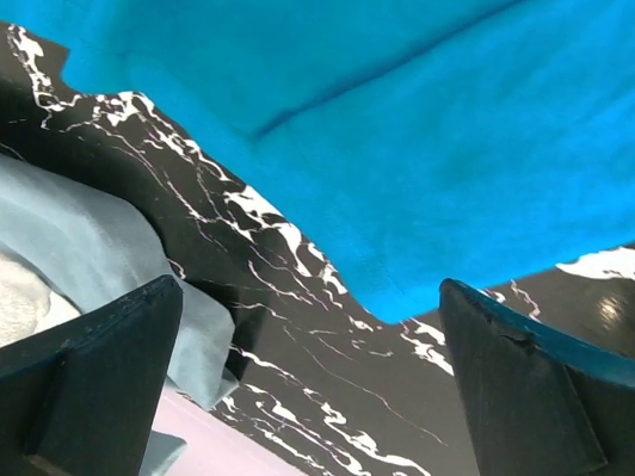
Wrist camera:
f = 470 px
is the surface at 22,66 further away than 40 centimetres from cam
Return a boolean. False
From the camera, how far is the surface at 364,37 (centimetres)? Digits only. 15.0
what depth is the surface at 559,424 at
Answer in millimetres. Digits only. 79
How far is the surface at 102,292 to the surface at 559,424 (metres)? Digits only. 0.265
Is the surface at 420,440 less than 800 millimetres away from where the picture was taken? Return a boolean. True
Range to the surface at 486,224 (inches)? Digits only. 7.0
